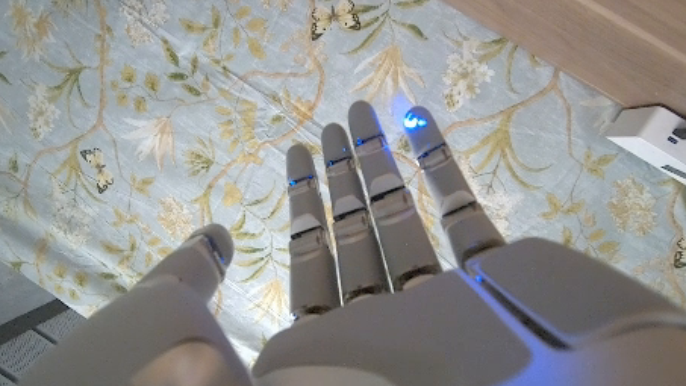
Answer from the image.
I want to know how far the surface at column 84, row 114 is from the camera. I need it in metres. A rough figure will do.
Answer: Roughly 0.65m.
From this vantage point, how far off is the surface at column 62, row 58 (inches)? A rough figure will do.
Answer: Roughly 25in.
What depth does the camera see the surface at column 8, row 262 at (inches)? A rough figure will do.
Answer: Roughly 28in.
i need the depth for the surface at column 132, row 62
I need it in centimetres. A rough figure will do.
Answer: Roughly 63cm.
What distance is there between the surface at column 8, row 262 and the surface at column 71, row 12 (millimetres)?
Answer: Roughly 509mm.
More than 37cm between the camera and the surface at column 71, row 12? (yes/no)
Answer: Yes.
